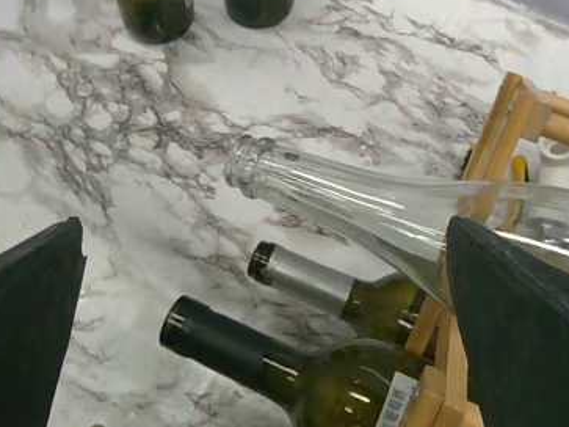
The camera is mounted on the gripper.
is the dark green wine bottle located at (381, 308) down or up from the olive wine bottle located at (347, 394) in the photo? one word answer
up
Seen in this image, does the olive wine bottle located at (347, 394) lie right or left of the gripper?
right
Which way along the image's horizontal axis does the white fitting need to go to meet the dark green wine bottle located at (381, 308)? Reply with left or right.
left
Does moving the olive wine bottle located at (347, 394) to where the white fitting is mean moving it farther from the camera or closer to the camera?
farther
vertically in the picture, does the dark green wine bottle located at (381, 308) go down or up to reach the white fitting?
up
